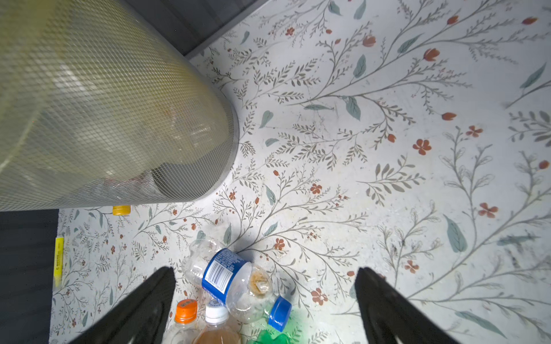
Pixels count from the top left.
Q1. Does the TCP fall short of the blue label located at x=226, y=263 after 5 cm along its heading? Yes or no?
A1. yes

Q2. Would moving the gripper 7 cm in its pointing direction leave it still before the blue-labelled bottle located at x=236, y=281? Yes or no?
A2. yes

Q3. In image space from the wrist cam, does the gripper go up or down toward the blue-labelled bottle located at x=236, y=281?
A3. down

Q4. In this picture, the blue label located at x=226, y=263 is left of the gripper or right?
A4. left

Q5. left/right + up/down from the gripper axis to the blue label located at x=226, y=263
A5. 5.5 cm left, 12.9 cm down

